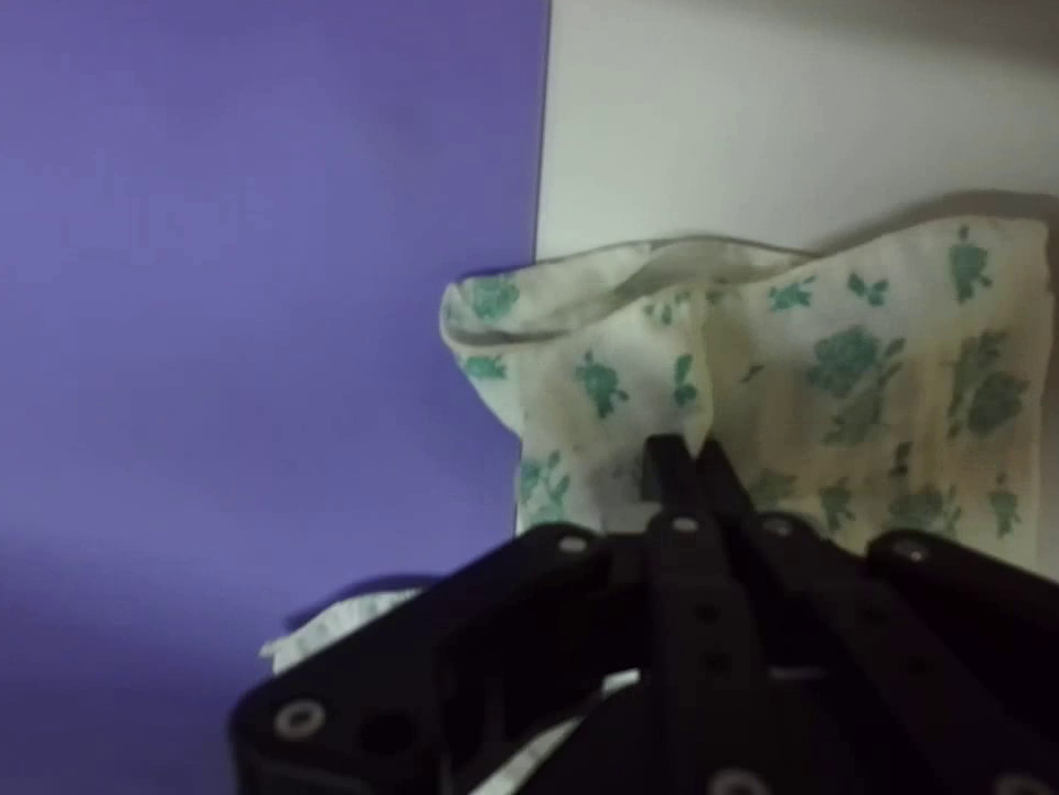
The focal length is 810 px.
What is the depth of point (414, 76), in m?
0.191
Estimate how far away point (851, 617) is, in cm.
9.7
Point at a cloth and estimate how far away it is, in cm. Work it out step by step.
Location: (868, 381)
Edges: (454, 353), (1040, 394)
Size in the image = √((1040 - 454)² + (394 - 353)²) = 587 px
Actual size ≈ 13.9 cm
Depth = focal length · actual size / size in the image = 810 · 13.9 / 587 = 19.2 cm
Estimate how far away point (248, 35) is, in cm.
19.0
